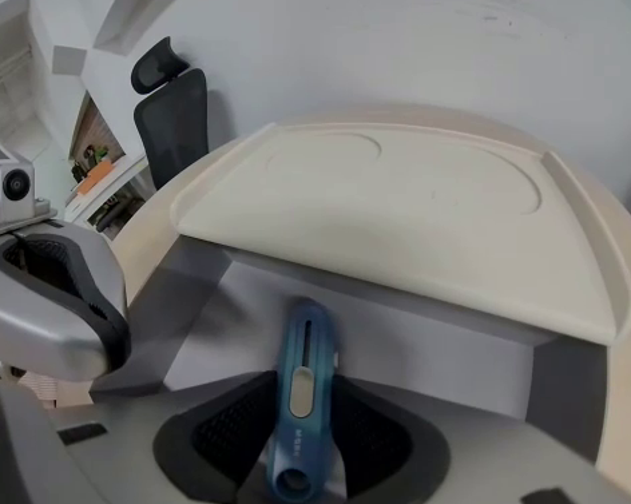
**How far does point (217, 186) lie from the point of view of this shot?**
Approx. 13.7 centimeters.

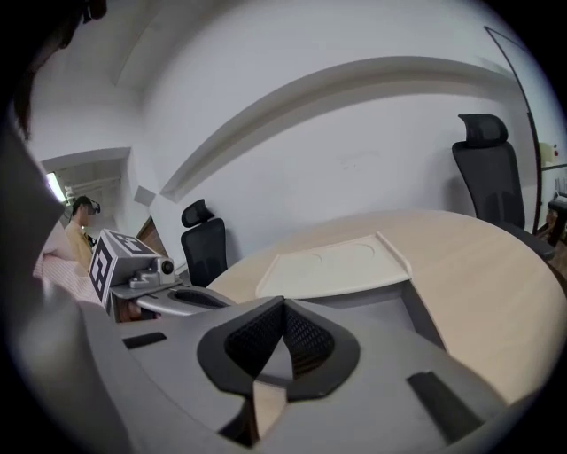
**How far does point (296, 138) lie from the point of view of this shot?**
Approx. 66.1 centimeters.

